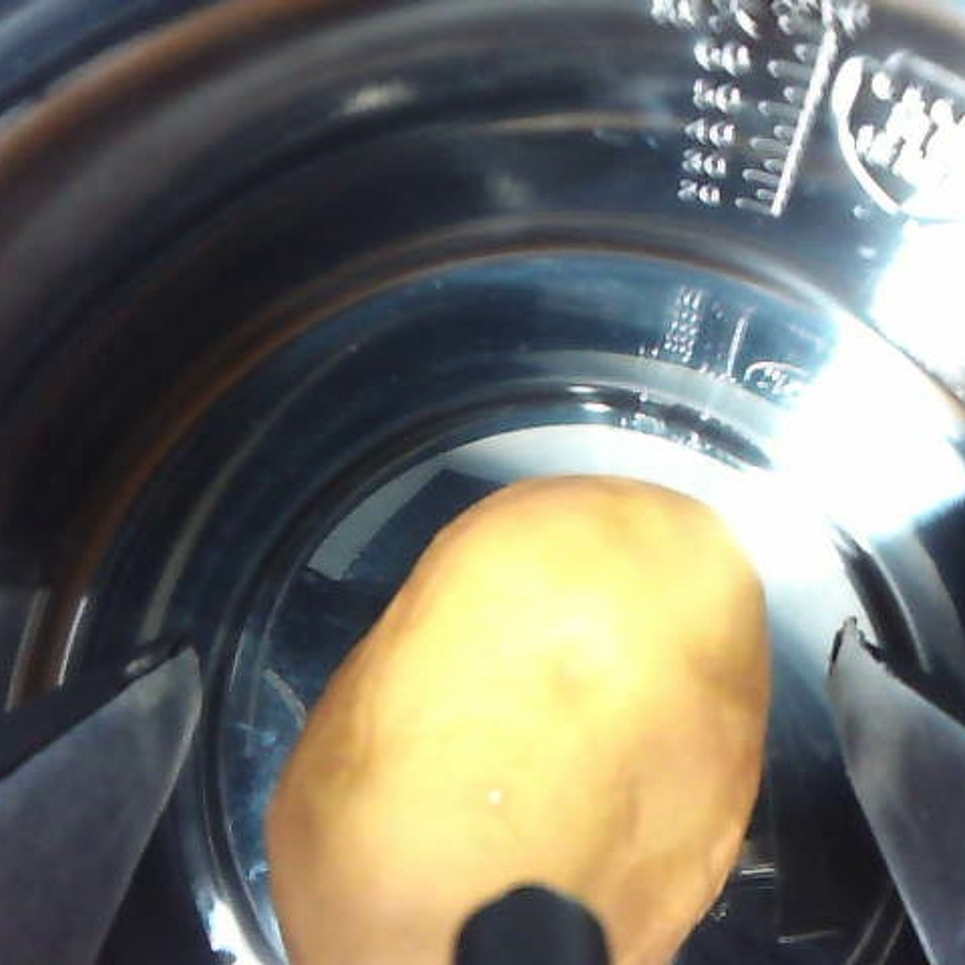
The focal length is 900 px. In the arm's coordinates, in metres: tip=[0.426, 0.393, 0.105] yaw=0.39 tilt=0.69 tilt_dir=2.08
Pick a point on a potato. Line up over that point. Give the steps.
Potato: pixel (547, 712)
Spot straight below the gripper: (516, 654)
Offset right in the image ~ 0.006 m
Offset up in the image ~ -0.010 m
Image right, in the arm's axes = (cos(yaw), sin(yaw)) = (cos(0.39), sin(0.39)) = (0.925, 0.380)
Image up, in the arm's axes = (-sin(yaw), cos(yaw)) = (-0.380, 0.925)
Move = offset right * image right + offset up * image up = 0.006 * (0.925, 0.380) + (-0.010) * (-0.380, 0.925) = (0.009, -0.007) m
Target = tip + move = (0.426, 0.393) + (0.009, -0.007) = (0.435, 0.386) m
Length of the move = sqrt(0.009**2 + (-0.007)**2) = 0.011 m
Lined up to begin with (within 0.02 m)? 0.011 < 0.02, so yes
